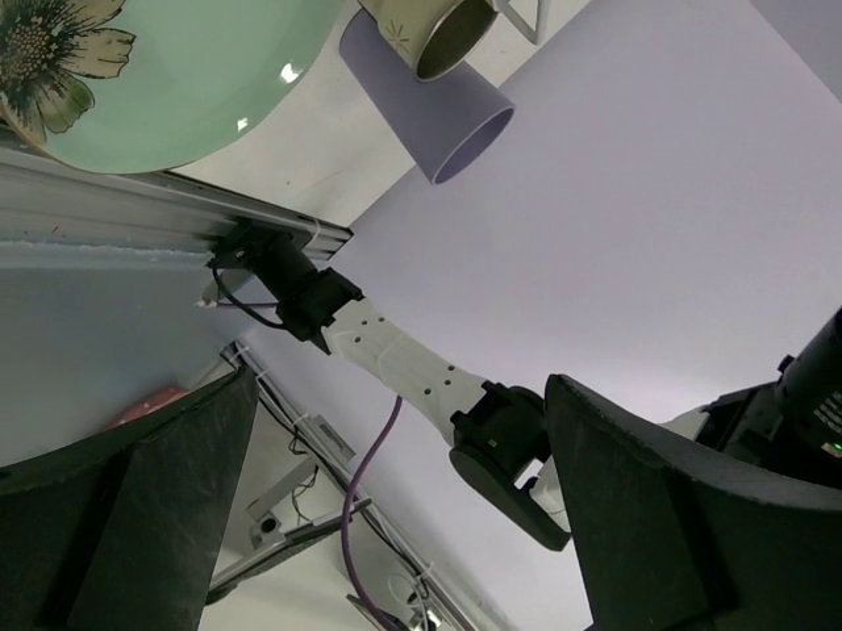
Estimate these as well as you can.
<question>how far is the plate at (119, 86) in front of gripper along the direction its pointing
I need it in m. Leave out the unit.</question>
<answer>0.182</answer>
<question>How far should you strafe to line up with the plate in m?</question>
<answer>left by 0.155</answer>
<question>I want to know the distance between the gripper fingertips and the tan cup. I need it in m. Leave out the unit.</question>
<answer>0.238</answer>
